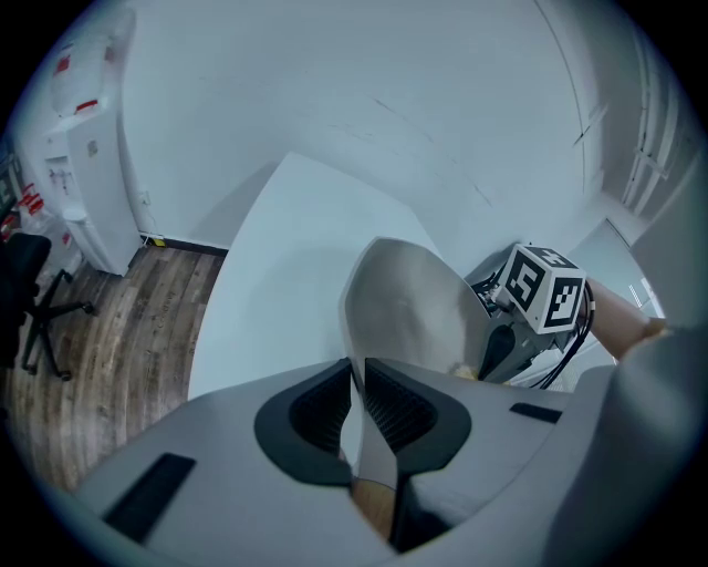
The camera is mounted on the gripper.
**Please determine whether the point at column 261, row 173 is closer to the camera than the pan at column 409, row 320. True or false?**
False

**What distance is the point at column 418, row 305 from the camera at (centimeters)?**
26.1 cm

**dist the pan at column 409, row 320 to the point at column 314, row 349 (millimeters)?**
147 mm

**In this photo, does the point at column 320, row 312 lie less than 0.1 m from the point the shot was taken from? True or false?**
False

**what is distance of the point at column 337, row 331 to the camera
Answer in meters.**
0.205 m

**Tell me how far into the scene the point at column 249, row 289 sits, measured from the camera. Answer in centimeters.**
17.3 cm

